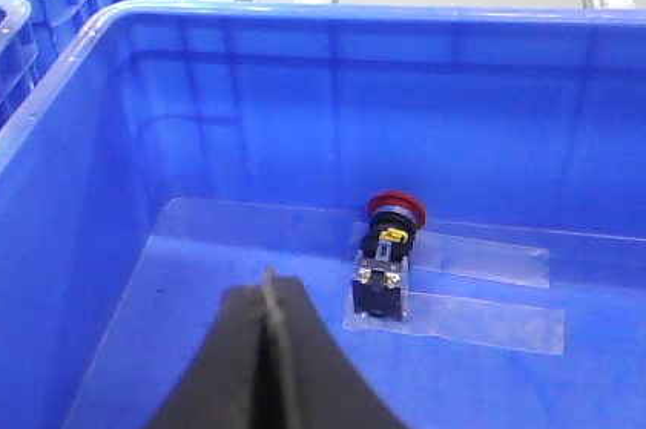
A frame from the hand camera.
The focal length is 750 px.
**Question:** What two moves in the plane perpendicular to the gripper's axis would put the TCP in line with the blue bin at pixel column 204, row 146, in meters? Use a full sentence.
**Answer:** It's 0.037 meters to the left and 0.119 meters down in the gripper's frame.

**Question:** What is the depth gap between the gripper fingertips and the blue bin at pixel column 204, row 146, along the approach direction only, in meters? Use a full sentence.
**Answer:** In the gripper's forward direction, the gap from the tips to the blue bin at pixel column 204, row 146 measures 0.383 meters.

